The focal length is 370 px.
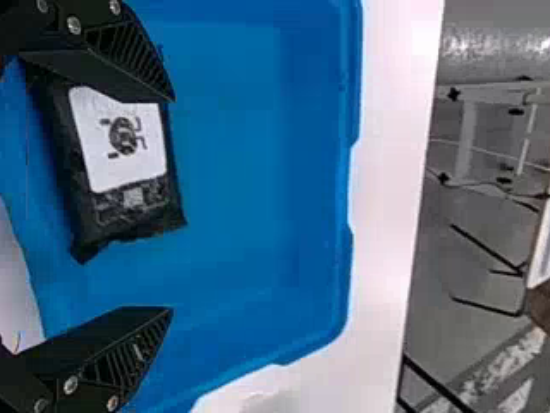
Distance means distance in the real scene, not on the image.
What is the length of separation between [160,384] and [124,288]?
86 millimetres

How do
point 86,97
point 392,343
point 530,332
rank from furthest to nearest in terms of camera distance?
point 530,332 > point 392,343 > point 86,97

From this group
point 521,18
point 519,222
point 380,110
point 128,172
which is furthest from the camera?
point 519,222

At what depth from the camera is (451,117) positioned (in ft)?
5.287

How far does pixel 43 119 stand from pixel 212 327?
232mm

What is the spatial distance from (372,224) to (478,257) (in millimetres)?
2037

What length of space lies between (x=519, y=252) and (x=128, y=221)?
281.6 cm

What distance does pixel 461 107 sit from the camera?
1.617 m

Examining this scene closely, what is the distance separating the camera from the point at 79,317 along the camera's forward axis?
11.92 inches

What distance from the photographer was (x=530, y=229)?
2393 mm

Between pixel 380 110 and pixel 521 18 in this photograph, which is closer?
pixel 380 110

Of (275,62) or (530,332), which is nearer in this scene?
(275,62)

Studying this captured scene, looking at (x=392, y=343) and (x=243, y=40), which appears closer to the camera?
(x=243, y=40)

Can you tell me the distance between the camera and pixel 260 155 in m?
0.348

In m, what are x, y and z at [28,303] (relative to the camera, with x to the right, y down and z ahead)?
(-0.176, 0.070, 0.282)

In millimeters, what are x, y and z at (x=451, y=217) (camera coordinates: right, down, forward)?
(923, 59, 1871)

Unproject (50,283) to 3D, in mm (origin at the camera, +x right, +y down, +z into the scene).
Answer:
(-146, 50, 256)

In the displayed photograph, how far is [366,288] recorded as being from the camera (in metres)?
0.492

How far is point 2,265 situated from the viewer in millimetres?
262

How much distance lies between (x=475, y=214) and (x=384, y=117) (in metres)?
1.852

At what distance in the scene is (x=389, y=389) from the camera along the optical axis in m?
0.610

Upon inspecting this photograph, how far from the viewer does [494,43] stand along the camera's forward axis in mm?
1627

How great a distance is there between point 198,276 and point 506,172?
2132 mm
